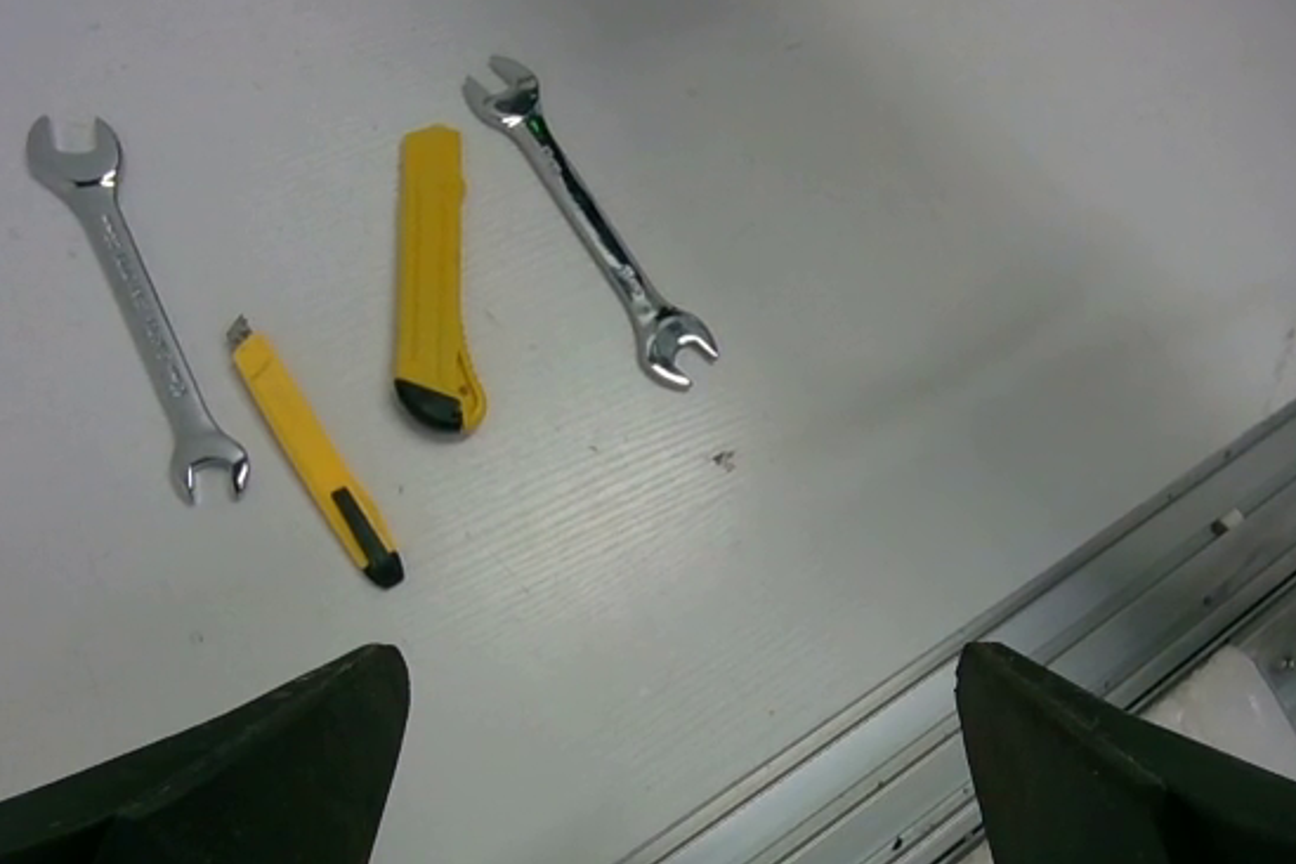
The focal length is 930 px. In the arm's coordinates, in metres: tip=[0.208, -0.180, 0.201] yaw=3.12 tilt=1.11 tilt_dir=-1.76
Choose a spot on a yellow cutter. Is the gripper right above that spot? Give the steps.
Yellow cutter: pixel (348, 511)
Where the gripper would land: (532, 707)
Error right in the image ≈ -0.067 m
Error up in the image ≈ 0.068 m
Image right, in the arm's axes = (cos(yaw), sin(yaw)) = (cos(3.12), sin(3.12)) = (-1.000, 0.022)
Image up, in the arm's axes = (-sin(yaw), cos(yaw)) = (-0.022, -1.000)
Move = error right × image right + error up × image up = -0.067 × (-1.000, 0.022) + 0.068 × (-0.022, -1.000) = (0.066, -0.069) m
Goal = tip + move = (0.208, -0.180) + (0.066, -0.069) = (0.274, -0.249) m
Length of the move = √(0.066² + (-0.069)²) = 0.095 m
Lined up (within 0.02 m)? 0.095 ≥ 0.02, so no
